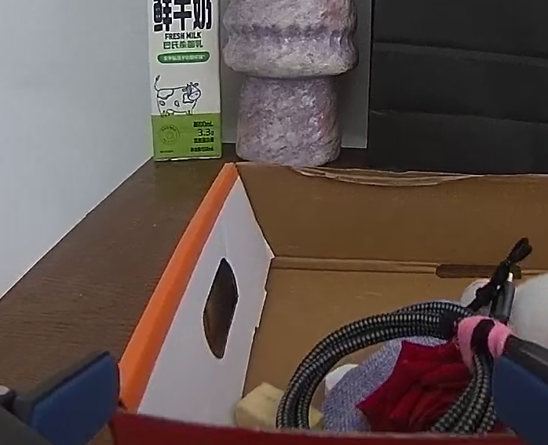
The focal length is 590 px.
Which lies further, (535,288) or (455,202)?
(455,202)

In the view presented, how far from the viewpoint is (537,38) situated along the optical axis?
1.601ft

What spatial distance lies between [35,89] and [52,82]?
28 mm

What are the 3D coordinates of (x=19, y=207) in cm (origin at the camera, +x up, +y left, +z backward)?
(2.0, 36.8, -79.3)

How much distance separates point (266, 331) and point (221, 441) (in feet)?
0.536

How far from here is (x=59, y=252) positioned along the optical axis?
0.417m

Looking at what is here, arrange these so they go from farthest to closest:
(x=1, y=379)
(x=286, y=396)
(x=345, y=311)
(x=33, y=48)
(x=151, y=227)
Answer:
(x=33, y=48), (x=151, y=227), (x=345, y=311), (x=1, y=379), (x=286, y=396)

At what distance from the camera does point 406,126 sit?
1.767 ft

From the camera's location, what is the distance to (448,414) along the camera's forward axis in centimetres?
18.8

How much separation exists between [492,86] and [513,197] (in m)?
0.203

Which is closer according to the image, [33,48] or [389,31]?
[389,31]

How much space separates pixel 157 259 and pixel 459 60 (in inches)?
12.81

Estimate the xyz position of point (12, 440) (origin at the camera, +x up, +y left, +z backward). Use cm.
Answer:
(-3.3, 4.0, -7.8)

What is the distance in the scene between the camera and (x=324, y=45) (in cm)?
52.8

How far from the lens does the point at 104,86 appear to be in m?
0.699

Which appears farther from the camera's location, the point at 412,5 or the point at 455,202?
the point at 412,5

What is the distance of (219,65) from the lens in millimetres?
579

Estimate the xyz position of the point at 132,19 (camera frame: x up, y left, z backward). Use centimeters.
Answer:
(24.2, 17.2, -65.9)

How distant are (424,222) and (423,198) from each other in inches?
0.66

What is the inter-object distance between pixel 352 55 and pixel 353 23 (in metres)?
0.034

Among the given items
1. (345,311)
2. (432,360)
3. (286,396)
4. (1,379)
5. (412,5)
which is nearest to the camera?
(432,360)

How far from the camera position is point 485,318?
20.7 cm

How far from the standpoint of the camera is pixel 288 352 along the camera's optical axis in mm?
302
